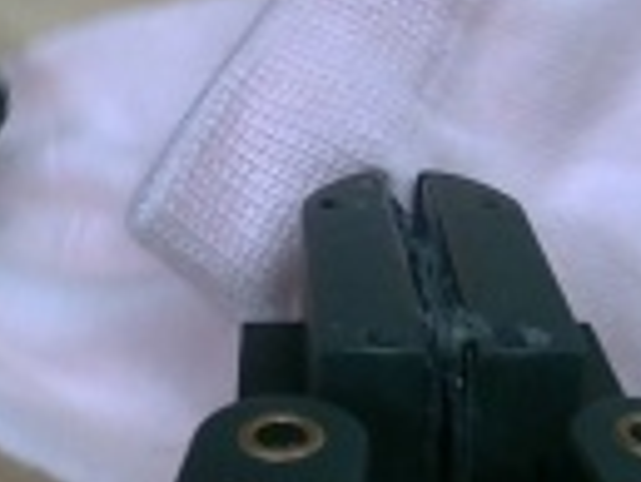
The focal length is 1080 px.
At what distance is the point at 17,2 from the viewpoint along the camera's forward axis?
157 millimetres

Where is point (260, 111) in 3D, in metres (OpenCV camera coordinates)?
(-0.006, -0.013, 0.106)

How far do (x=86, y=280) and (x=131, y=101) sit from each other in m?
0.030

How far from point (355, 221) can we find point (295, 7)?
1.16 inches

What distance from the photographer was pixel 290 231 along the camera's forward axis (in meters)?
0.103

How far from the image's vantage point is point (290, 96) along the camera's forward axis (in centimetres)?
10.7

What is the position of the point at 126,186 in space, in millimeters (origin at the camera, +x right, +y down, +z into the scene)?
(-25, -7, 138)

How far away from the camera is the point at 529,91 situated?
4.79 inches

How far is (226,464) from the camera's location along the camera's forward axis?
6.6cm

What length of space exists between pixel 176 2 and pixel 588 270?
0.075 m

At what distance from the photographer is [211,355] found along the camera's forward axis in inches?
4.43

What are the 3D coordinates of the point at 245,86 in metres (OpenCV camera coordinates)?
(-0.007, -0.015, 0.107)

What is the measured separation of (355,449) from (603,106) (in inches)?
2.80

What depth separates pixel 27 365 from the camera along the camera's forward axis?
123 millimetres

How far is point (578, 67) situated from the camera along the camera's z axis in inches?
4.87

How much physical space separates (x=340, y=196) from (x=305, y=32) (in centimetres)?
2.1

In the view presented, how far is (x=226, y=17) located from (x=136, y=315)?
51 mm

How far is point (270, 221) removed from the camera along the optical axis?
0.339 feet
